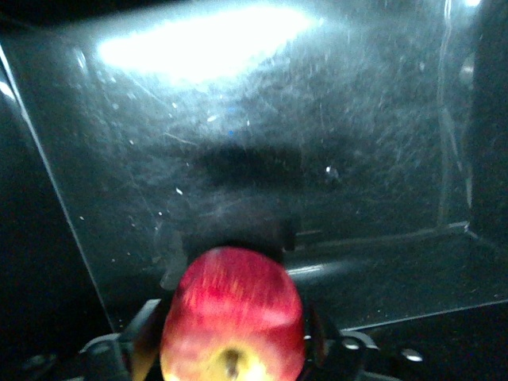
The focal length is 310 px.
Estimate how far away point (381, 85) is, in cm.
15.4
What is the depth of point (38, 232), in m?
0.158
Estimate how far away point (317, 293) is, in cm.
19.0
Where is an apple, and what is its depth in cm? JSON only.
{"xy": [233, 325], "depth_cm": 12.1}
